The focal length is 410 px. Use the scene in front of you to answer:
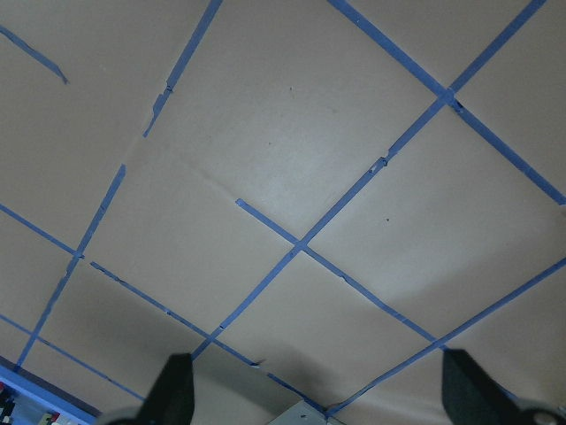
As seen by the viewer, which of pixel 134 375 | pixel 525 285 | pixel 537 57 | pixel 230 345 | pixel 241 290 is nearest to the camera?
pixel 537 57

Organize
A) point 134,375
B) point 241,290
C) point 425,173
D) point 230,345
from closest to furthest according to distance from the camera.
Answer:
1. point 425,173
2. point 241,290
3. point 230,345
4. point 134,375

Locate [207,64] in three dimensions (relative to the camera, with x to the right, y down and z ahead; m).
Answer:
(-0.083, -0.158, 0.438)

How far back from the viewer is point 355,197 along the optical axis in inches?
19.29

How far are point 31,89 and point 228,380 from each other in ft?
1.718

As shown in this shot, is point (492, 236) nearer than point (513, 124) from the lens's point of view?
No

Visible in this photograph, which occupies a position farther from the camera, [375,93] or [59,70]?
[59,70]

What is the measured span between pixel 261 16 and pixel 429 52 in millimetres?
168

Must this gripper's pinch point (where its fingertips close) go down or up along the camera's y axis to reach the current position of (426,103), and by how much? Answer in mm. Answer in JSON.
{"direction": "up", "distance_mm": 170}

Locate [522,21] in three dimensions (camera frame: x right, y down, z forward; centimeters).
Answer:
(21.7, -17.5, 37.4)

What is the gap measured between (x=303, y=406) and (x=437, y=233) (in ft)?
1.252

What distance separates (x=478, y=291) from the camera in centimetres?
52.9

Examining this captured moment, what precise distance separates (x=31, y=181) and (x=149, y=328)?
0.930 ft

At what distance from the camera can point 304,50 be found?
416 mm

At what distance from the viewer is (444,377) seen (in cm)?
14.5

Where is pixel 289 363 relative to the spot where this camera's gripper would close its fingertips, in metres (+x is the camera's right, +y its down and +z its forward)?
(-0.004, 0.182, 0.494)

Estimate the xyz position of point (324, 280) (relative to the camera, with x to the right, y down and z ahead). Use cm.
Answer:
(5.3, 9.2, 56.0)

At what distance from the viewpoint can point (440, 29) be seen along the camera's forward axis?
388 millimetres

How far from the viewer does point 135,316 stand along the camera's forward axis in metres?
0.657

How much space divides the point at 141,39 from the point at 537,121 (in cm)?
41.8

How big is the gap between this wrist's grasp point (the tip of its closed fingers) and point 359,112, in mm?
330

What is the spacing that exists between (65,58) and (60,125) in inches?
3.31

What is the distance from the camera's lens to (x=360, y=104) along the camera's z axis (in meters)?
0.434

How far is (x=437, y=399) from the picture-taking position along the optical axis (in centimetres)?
64.2

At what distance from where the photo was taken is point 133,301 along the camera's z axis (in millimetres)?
641

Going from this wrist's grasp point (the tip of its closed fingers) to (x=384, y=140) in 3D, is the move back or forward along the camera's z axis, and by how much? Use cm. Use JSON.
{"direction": "forward", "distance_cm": 29.0}

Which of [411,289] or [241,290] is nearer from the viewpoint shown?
[411,289]
